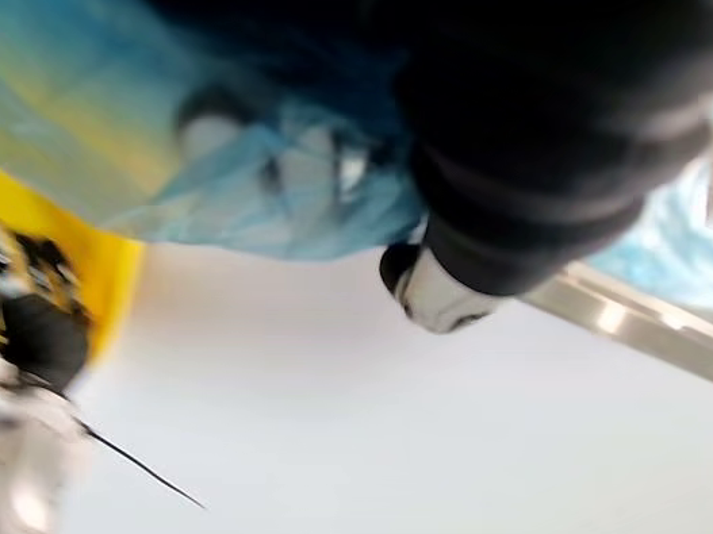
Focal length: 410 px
1. Are the camera and point (144,33) separated by more than 40 millimetres?
Yes.
2. Which of point (278,98) or point (560,208) is the shorter distance from the camera?
Point (560,208).
3. Distance, point (560,208) to point (278,98) in mm?
54 millimetres.
